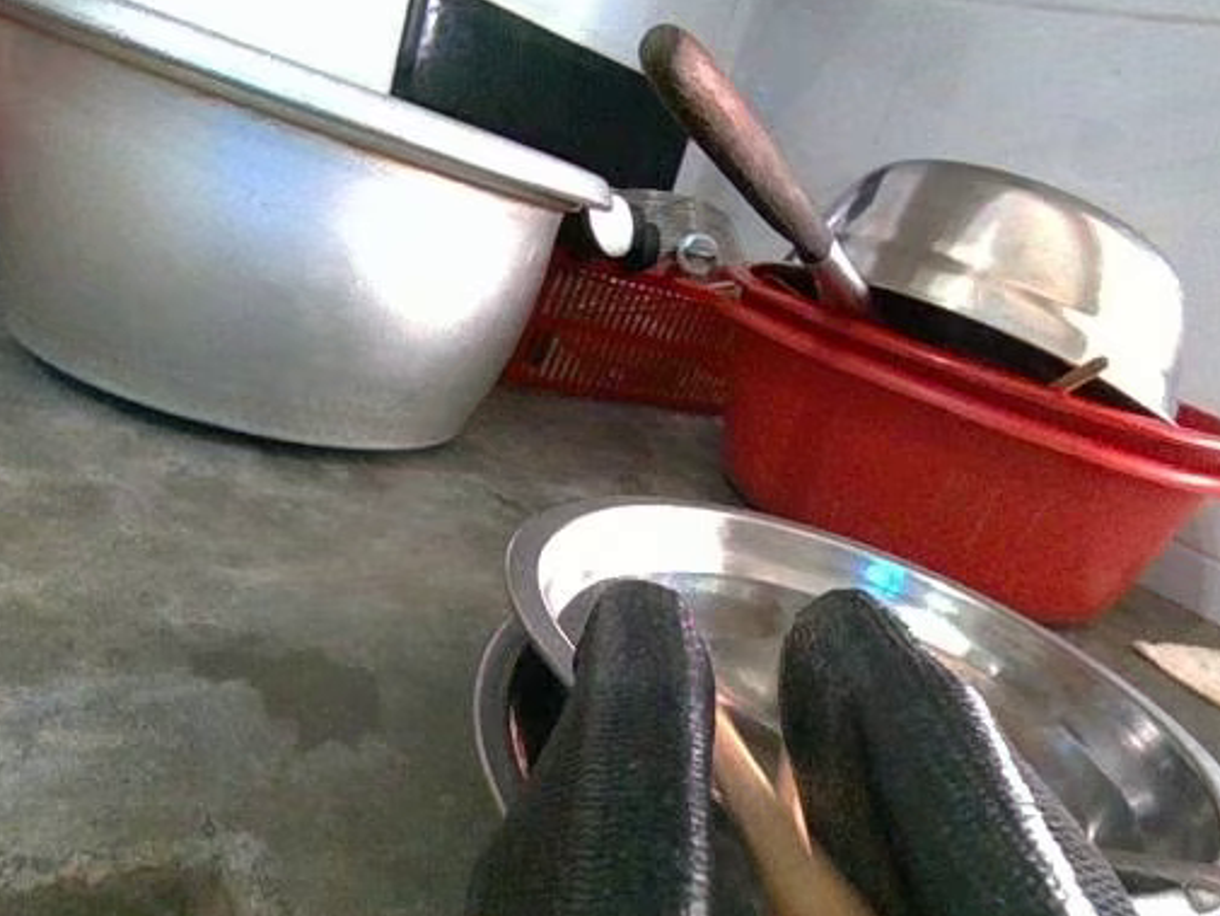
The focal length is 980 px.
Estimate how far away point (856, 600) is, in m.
0.092
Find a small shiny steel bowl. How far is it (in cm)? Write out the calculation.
Position in the image: (991, 247)
Edge pixels: (852, 184), (1181, 338)
Apparent span = √((1181 − 852)² + (338 − 184)²) = 363 px
Real span ≈ 16.3 cm
Distance from the camera = focal length × real span ÷ apparent span = 980 × 16.3 ÷ 363 = 44.0 cm
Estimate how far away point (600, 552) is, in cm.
22.2
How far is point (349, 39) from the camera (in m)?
0.640
